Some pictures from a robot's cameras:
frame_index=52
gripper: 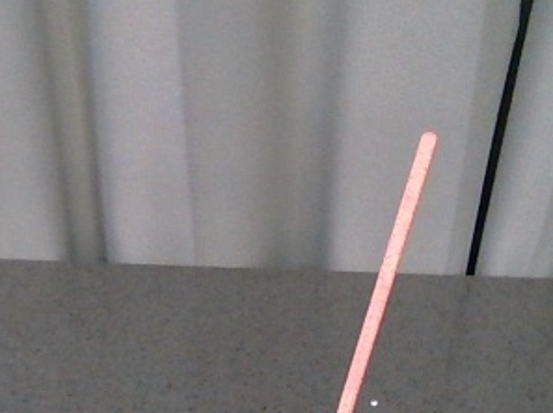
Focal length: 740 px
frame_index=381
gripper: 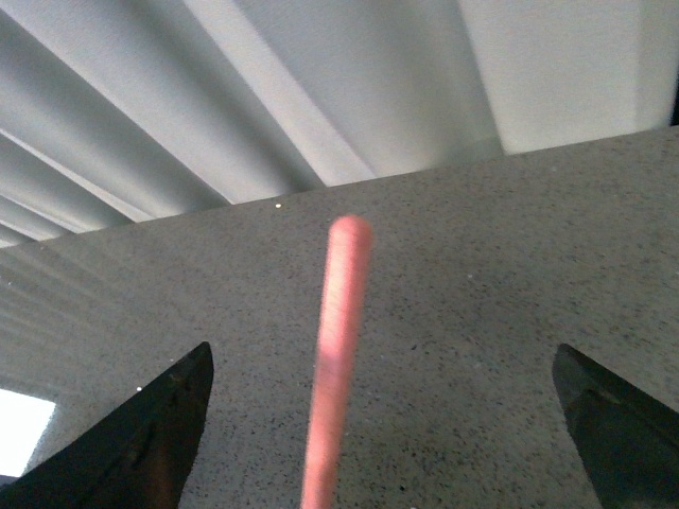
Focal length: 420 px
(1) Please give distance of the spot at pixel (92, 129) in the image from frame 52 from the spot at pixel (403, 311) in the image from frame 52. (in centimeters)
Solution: approx. 29.9 centimetres
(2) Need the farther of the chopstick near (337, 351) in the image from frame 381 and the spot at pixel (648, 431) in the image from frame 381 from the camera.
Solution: the chopstick near (337, 351) in the image from frame 381
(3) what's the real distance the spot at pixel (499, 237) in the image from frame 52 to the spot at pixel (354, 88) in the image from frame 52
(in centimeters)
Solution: approx. 18.9 centimetres
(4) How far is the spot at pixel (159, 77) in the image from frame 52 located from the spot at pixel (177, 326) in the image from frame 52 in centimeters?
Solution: approx. 19.3 centimetres
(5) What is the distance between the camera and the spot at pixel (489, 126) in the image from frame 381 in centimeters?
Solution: approx. 35.5 centimetres
